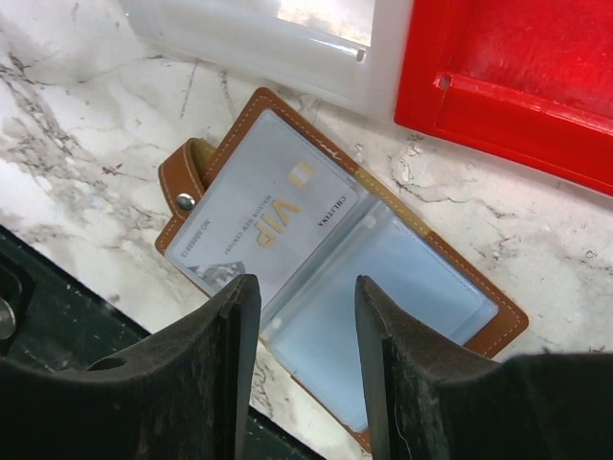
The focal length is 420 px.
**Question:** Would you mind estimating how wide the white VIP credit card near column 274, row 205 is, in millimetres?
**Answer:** 56 mm

